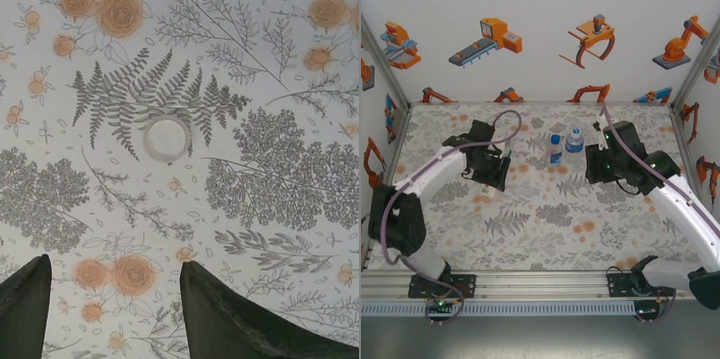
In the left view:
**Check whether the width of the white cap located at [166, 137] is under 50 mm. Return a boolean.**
True

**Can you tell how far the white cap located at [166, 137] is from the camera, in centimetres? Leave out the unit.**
36.1

